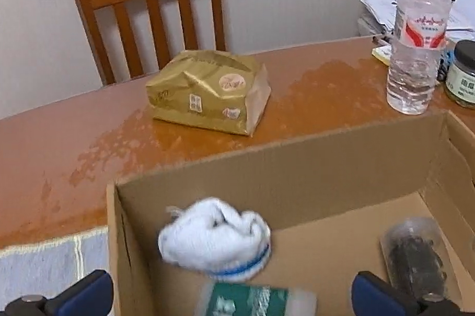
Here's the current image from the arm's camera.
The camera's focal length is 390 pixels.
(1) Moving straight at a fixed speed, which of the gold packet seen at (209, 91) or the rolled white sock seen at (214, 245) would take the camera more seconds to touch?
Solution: The gold packet.
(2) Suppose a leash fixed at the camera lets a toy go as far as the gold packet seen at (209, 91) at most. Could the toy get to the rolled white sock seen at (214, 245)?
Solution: Yes.
